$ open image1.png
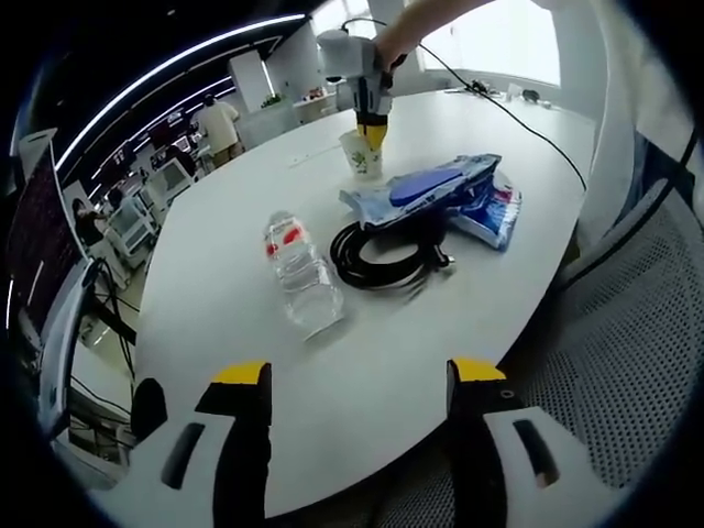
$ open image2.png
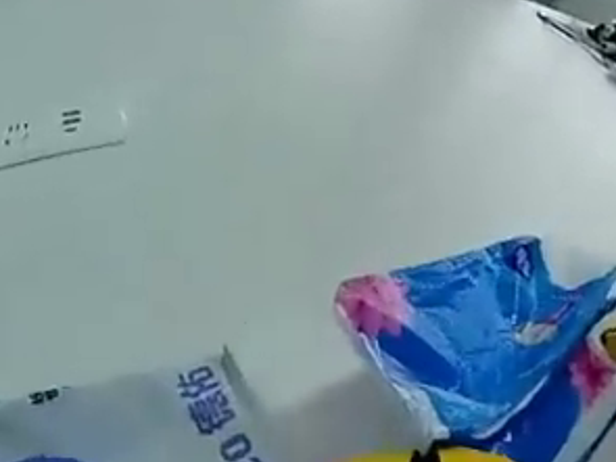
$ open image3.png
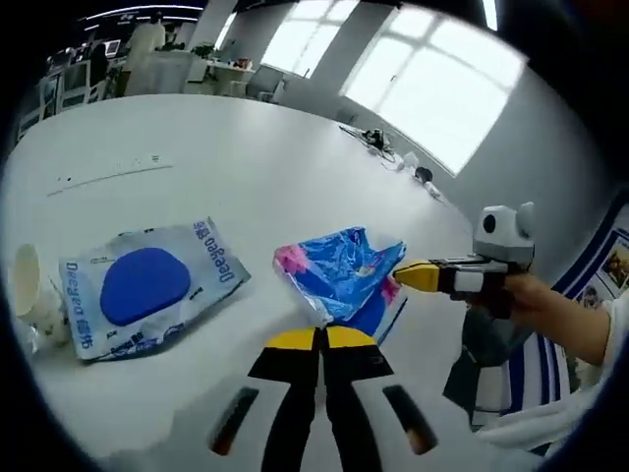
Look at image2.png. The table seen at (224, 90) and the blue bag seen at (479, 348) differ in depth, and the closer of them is the blue bag.
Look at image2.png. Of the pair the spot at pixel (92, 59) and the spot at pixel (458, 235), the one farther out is the spot at pixel (92, 59).
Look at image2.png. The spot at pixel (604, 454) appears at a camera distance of 18cm.
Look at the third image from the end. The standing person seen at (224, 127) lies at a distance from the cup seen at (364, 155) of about 263cm.
